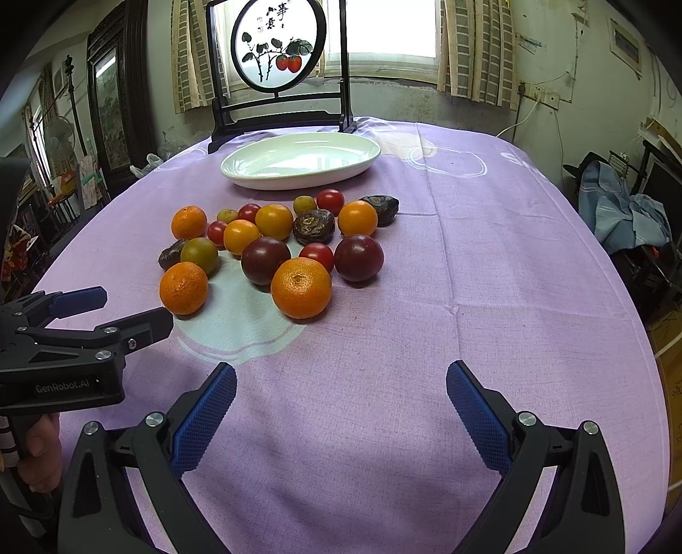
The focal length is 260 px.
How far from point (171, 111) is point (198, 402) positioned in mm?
1785

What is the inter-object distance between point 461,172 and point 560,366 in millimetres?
336

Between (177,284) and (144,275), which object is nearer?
(177,284)

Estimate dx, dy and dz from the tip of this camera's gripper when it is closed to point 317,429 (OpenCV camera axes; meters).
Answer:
(-0.015, 0.042, 0.005)

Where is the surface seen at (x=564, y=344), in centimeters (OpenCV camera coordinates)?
(17.9, 4.4, 15.2)

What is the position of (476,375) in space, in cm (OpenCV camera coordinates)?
(8.8, 5.6, 14.9)

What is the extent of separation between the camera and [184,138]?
119.4 cm

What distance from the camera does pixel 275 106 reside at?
102.6 centimetres

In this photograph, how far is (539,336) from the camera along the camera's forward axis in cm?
16.2

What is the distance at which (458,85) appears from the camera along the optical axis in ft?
2.104

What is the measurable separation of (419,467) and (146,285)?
0.946 ft

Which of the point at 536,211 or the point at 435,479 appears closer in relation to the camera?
the point at 435,479

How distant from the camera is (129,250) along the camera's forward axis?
0.269 meters

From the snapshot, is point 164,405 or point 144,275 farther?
point 144,275

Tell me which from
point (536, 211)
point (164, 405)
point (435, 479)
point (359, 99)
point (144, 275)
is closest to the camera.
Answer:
point (435, 479)

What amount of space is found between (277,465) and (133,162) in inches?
70.58

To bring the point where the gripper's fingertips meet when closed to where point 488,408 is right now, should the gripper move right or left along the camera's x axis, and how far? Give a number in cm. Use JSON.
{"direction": "right", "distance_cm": 4.9}

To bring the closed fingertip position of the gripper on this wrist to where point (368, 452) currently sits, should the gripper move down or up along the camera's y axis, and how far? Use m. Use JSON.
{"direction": "down", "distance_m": 0.052}

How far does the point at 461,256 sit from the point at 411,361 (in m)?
0.125

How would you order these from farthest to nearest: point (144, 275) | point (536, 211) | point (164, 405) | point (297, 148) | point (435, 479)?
1. point (297, 148)
2. point (536, 211)
3. point (144, 275)
4. point (164, 405)
5. point (435, 479)

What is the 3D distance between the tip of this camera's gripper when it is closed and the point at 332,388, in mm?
33

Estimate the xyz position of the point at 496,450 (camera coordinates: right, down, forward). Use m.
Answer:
(0.049, 0.051, 0.062)

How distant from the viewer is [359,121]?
595 millimetres

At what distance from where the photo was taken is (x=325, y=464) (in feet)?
0.391

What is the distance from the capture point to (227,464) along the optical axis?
0.116 meters

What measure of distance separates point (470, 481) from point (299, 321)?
157 millimetres

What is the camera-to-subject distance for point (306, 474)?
115 mm
